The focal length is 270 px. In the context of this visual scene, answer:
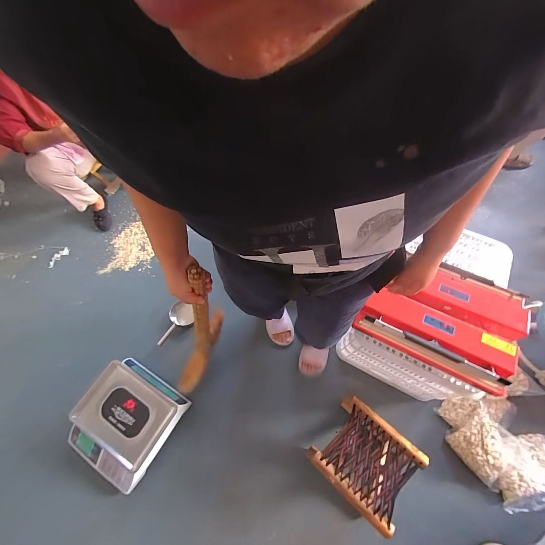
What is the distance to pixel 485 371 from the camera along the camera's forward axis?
2.464ft

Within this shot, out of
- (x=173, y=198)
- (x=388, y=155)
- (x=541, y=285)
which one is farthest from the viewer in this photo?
(x=541, y=285)

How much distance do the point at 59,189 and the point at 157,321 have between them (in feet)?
2.533

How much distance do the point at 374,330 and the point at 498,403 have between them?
2.338 ft

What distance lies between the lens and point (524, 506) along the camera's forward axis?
95.5cm

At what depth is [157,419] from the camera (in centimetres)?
101.4

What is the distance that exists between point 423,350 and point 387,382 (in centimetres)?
42.9

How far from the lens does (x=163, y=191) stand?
24.4 cm

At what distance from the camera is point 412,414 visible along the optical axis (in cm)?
110.3

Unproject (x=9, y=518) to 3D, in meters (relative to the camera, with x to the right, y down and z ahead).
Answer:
(-1.145, 1.069, 1.183)

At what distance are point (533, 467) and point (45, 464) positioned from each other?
6.818 feet

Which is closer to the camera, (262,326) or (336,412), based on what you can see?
(336,412)

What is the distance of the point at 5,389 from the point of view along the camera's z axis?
1261 millimetres

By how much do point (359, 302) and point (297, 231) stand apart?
411mm

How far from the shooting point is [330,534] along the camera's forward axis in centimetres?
96.8

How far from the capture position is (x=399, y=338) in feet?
2.649

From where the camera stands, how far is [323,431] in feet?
3.396

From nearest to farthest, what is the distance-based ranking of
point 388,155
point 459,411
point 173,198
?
point 388,155 → point 173,198 → point 459,411

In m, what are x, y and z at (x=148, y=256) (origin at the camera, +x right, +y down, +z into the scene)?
(-0.654, -0.086, 1.431)

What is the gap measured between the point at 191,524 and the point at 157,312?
86.8 cm

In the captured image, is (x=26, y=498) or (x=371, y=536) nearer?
(x=371, y=536)

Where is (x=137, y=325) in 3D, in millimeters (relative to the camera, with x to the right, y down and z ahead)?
(-626, 249, 1265)

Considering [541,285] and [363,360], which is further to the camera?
[541,285]
